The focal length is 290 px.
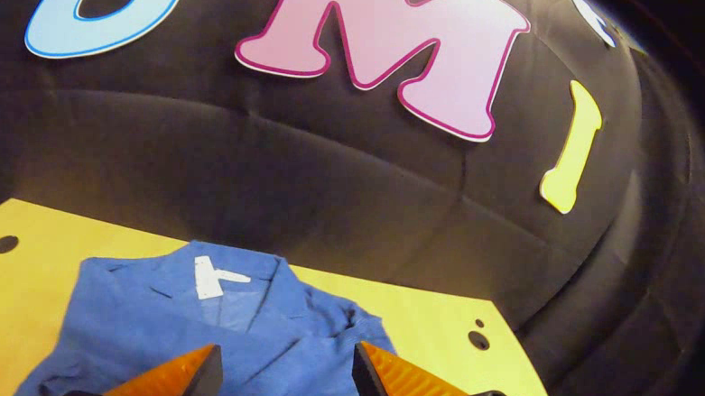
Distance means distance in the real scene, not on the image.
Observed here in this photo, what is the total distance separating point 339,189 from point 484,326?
1.524 ft

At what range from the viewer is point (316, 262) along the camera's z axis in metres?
0.49

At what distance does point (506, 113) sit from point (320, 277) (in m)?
0.46

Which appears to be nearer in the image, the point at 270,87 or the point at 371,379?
the point at 371,379

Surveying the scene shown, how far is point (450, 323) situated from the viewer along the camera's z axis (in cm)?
50.8

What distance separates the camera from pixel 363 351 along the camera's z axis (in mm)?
123

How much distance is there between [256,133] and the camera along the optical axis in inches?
14.50

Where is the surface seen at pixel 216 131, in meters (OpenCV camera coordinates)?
(-0.178, -0.111, 0.354)

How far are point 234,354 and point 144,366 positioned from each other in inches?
4.30

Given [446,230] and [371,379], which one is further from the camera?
[446,230]

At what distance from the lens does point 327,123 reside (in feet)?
1.24

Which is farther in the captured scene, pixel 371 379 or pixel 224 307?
pixel 224 307

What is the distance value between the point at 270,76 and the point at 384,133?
17.3cm

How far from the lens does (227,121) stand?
35.1cm

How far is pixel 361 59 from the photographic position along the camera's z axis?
1.101ft

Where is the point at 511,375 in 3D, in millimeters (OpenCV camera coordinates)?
(355, 368, 415)

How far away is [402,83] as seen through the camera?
35.8cm

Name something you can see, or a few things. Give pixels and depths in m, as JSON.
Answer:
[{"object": "blue shirt", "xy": [253, 368], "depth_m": 0.260}]
